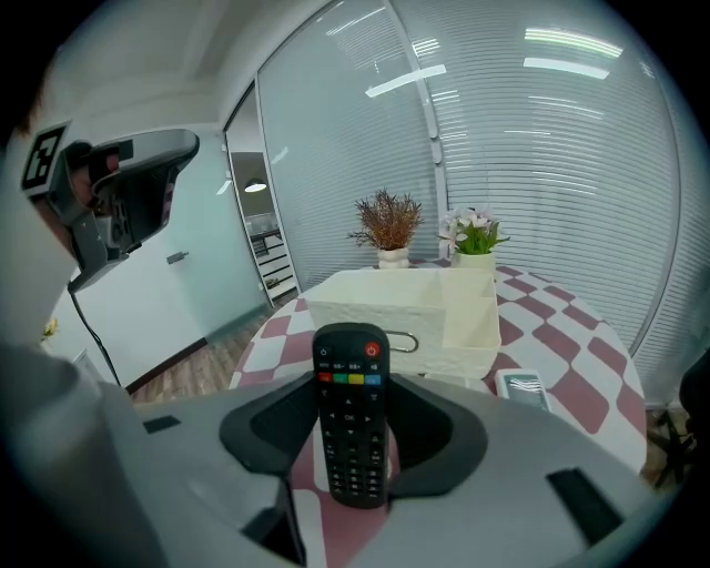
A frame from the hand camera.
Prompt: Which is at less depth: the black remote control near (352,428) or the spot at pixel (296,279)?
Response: The black remote control near (352,428).

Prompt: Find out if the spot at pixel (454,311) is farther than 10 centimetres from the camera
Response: Yes.

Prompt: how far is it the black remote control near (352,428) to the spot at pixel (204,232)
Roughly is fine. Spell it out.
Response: Two hundred eight centimetres.

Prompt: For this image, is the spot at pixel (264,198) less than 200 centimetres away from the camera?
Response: No.

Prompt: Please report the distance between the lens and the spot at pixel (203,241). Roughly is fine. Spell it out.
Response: One hundred thirty-three centimetres.

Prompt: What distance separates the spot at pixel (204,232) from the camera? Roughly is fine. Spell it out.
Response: One hundred thirty-three centimetres.

